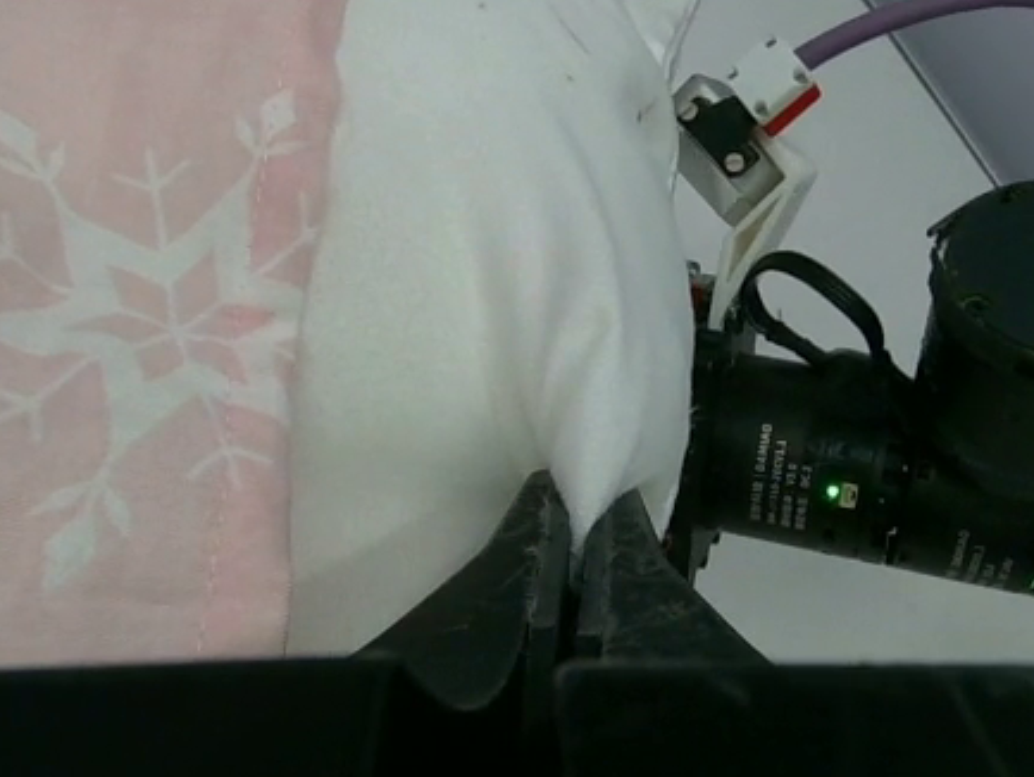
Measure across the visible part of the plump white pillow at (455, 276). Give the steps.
True span ≈ 7.0 cm
Edges: (318, 263), (686, 298)
Span in the image = √((686 − 318)² + (298 − 263)²) = 370 px
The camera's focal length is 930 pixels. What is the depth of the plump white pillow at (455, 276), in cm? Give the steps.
Depth = focal length × true span / span in the image = 930 × 7.0 / 370 = 17.6 cm
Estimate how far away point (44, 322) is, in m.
0.186
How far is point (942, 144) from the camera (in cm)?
62.6
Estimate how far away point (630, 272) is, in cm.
16.2
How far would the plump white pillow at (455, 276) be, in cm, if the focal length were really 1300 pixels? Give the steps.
Depth = focal length × true span / span in the image = 1300 × 7.0 / 370 = 24.6 cm
